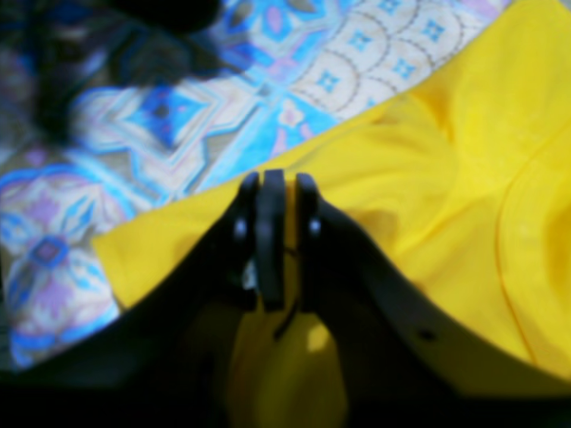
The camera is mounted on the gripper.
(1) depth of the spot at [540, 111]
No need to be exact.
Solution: 17 cm.
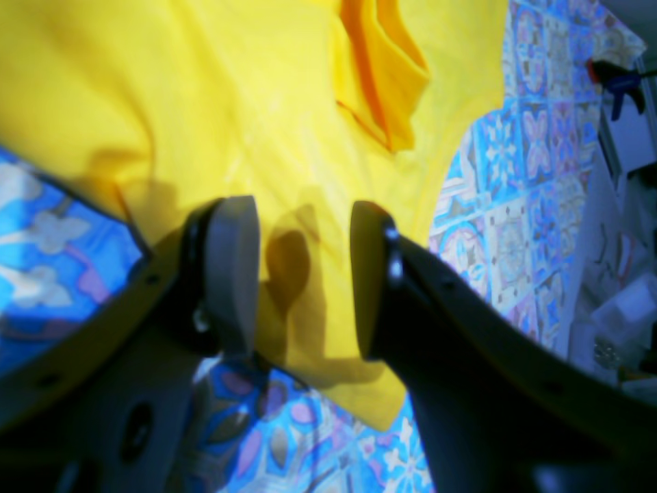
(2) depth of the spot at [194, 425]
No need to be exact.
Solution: 14 cm.
